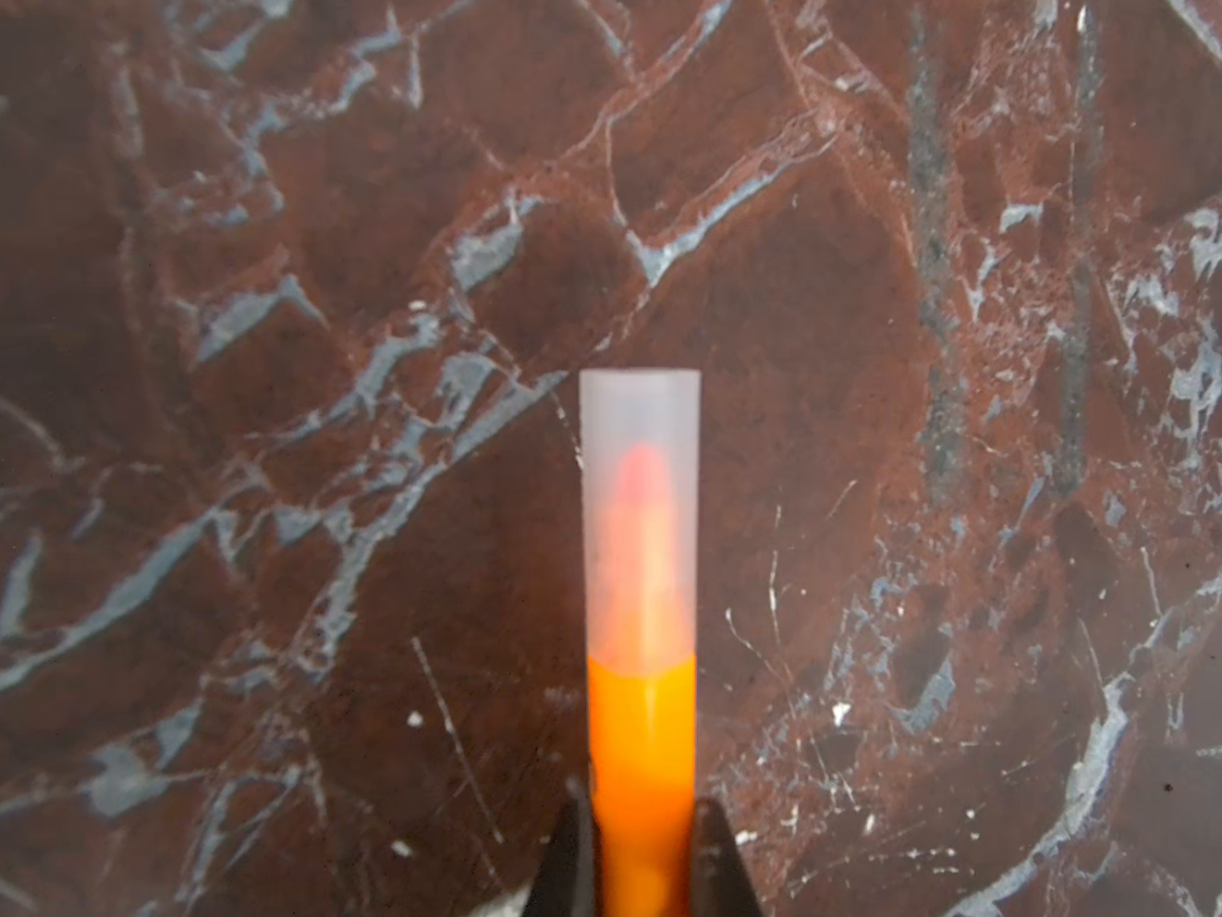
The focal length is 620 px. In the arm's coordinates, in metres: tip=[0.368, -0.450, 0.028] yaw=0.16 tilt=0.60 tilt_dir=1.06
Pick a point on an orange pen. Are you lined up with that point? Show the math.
Orange pen: pixel (639, 690)
Where the gripper would land if lowered vertically: (639, 842)
Offset right in the picture ≈ -0.005 m
Offset up in the picture ≈ 0.025 m
Picture right, in the arm's axes = (cos(yaw), sin(yaw)) = (cos(0.16), sin(0.16)) = (0.987, 0.159)
Picture up, in the arm's axes = (-sin(yaw), cos(yaw)) = (-0.159, 0.987)
Move = offset right * picture right + offset up * picture up = -0.005 * (0.987, 0.159) + 0.025 * (-0.159, 0.987) = (-0.009, 0.024) m
Goal = tip + move = (0.368, -0.450) + (-0.009, 0.024) = (0.359, -0.426) m
Distance to move = sqrt((-0.009)^2 + 0.024^2) = 0.026 m
Lined up (within 0.02 m)? 0.026 >= 0.02, so no
